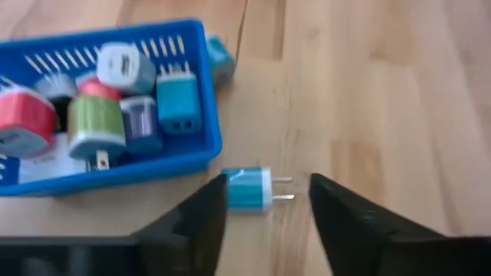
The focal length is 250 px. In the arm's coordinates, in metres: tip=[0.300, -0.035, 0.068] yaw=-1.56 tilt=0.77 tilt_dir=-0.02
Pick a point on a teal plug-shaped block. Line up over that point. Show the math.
Teal plug-shaped block: at (222, 62)
Spot straight below the gripper: (260, 207)
Error right in the picture ≈ -0.030 m
Error up in the picture ≈ 0.120 m
Picture right, in the arm's axes = (cos(yaw), sin(yaw)) = (cos(-1.56), sin(-1.56)) = (0.011, -1.000)
Picture up, in the arm's axes = (-sin(yaw), cos(yaw)) = (1.000, 0.011)
Move = error right × picture right + error up × picture up = -0.030 × (0.011, -1.000) + 0.120 × (1.000, 0.011) = (0.120, 0.031) m
Target = tip + move = (0.300, -0.035) + (0.120, 0.031) = (0.420, -0.004) m
Length of the move = √(0.120² + 0.031²) = 0.124 m
Already lined up (within 0.02 m)? 0.124 ≥ 0.02, so no
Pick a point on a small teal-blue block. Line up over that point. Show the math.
Small teal-blue block: at (178, 96)
Spot straight below the gripper: (260, 207)
Error right in the picture ≈ -0.062 m
Error up in the picture ≈ 0.082 m
Picture right, in the arm's axes = (cos(yaw), sin(yaw)) = (cos(-1.56), sin(-1.56)) = (0.011, -1.000)
Picture up, in the arm's axes = (-sin(yaw), cos(yaw)) = (1.000, 0.011)
Move = error right × picture right + error up × picture up = -0.062 × (0.011, -1.000) + 0.082 × (1.000, 0.011) = (0.081, 0.063) m
Target = tip + move = (0.300, -0.035) + (0.081, 0.063) = (0.381, 0.028) m
Length of the move = √(0.081² + 0.063²) = 0.103 m
Already lined up (within 0.02 m)? 0.103 ≥ 0.02, so no
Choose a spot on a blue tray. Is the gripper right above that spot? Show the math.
Blue tray: at (34, 57)
Spot straight below the gripper: (260, 207)
Error right in the picture ≈ -0.167 m
Error up in the picture ≈ 0.103 m
Picture right, in the arm's axes = (cos(yaw), sin(yaw)) = (cos(-1.56), sin(-1.56)) = (0.011, -1.000)
Picture up, in the arm's axes = (-sin(yaw), cos(yaw)) = (1.000, 0.011)
Move = error right × picture right + error up × picture up = -0.167 × (0.011, -1.000) + 0.103 × (1.000, 0.011) = (0.101, 0.168) m
Target = tip + move = (0.300, -0.035) + (0.101, 0.168) = (0.401, 0.133) m
Length of the move = √(0.101² + 0.168²) = 0.196 m
Lined up (within 0.02 m)? 0.196 ≥ 0.02, so no
